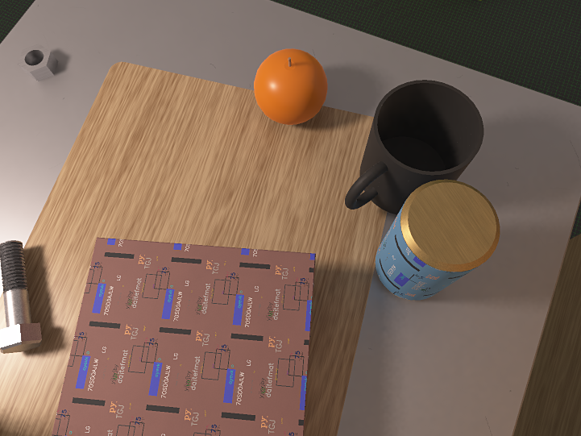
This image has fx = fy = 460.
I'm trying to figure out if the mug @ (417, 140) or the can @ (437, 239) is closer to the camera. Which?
The can
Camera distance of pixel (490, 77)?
19.2 inches
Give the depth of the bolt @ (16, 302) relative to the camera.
15.6 inches
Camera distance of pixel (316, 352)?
15.7 inches
